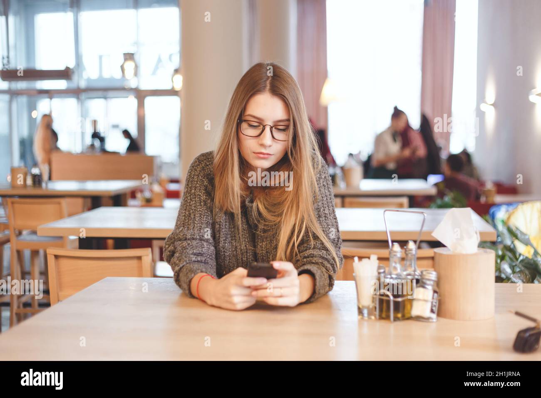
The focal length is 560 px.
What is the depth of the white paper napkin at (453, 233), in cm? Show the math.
Edges: (431, 233), (479, 233)
Actual size ≈ 9.6 cm
Size in the image = 479 − 431 = 48 px
Distance = focal length × actual size ÷ size in the image = 560 × 9.6 ÷ 48 = 112.0 cm
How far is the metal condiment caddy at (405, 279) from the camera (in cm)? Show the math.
Edges: (406, 209), (406, 319)
Actual size ≈ 21.6 cm
Size in the image = 319 − 209 = 110 px
Distance = focal length × actual size ÷ size in the image = 560 × 21.6 ÷ 110 = 110.0 cm
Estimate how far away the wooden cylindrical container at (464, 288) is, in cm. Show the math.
Edges: (479, 248), (479, 320)
Actual size ≈ 14.1 cm
Size in the image = 320 − 248 = 72 px
Distance = focal length × actual size ÷ size in the image = 560 × 14.1 ÷ 72 = 109.7 cm
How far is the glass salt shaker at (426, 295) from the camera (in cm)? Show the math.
Edges: (429, 269), (424, 320)
Actual size ≈ 10.0 cm
Size in the image = √((429 − 424)² + (320 − 269)²) = 51 px
Distance = focal length × actual size ÷ size in the image = 560 × 10.0 ÷ 51 = 109.8 cm
